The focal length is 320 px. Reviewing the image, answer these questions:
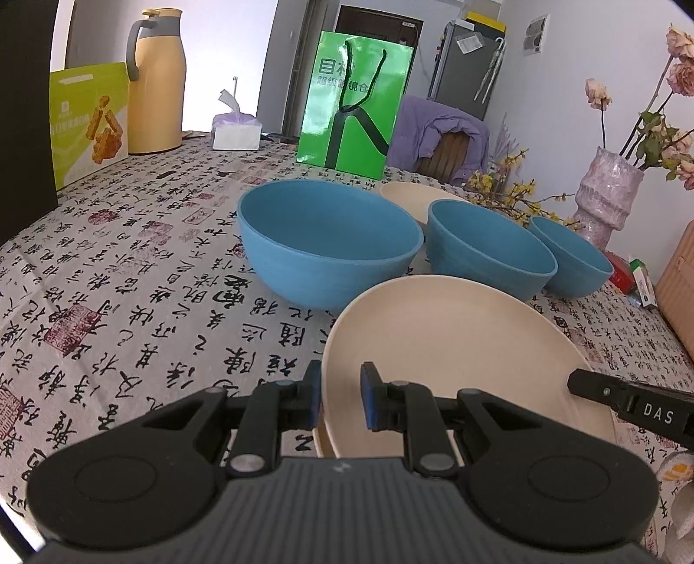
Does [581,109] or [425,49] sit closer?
[581,109]

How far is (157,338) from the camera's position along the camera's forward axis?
213 millimetres

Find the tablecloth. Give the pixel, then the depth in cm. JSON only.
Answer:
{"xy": [130, 260], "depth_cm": 27.6}

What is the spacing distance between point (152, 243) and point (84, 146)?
0.334 meters

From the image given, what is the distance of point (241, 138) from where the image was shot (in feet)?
2.039

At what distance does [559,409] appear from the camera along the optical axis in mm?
184

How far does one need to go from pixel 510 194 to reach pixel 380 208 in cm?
45.0

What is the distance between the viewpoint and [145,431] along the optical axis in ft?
0.204

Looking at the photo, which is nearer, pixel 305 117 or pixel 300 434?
pixel 300 434

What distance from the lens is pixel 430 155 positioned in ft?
3.902

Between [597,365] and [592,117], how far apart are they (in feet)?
4.794

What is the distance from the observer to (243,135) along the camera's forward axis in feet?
2.032

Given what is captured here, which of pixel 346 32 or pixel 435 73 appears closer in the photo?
pixel 435 73

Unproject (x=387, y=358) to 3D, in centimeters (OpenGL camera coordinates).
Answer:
(2.8, -4.4, -20.0)

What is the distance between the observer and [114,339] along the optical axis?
20.1cm

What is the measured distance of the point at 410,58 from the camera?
48.7cm

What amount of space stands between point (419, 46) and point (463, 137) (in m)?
4.058

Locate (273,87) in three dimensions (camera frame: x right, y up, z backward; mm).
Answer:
(-699, 2000, -2725)
